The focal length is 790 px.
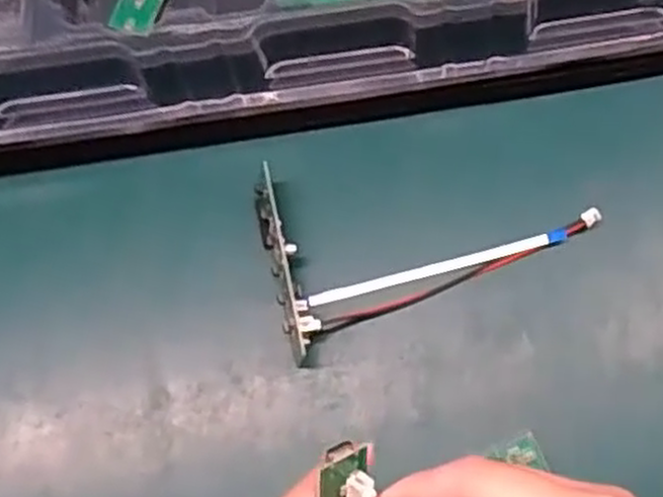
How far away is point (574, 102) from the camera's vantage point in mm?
351

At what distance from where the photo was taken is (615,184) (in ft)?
1.095

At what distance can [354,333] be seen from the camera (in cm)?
32.9

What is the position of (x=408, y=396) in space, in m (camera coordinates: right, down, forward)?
(0.032, 0.060, 0.318)

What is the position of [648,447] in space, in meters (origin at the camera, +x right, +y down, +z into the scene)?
(0.127, 0.080, 0.300)

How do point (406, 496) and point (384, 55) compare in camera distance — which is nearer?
point (406, 496)

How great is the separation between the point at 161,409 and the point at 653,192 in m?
0.226

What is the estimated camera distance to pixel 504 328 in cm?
32.0

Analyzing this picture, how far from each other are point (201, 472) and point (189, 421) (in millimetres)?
21

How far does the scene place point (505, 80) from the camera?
0.344 metres

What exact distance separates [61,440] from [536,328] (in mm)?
196

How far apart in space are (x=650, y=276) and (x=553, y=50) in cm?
10.5

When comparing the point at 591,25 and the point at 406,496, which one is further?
the point at 591,25

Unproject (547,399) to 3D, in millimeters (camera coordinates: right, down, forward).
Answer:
(87, 61, 310)

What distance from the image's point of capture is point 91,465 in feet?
1.072

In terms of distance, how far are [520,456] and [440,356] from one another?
51 millimetres

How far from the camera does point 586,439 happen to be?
0.305 meters

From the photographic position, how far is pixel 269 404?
1.068 ft

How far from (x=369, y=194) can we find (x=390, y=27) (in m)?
0.075

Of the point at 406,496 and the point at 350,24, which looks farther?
the point at 350,24

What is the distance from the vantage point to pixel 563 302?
1.050 feet
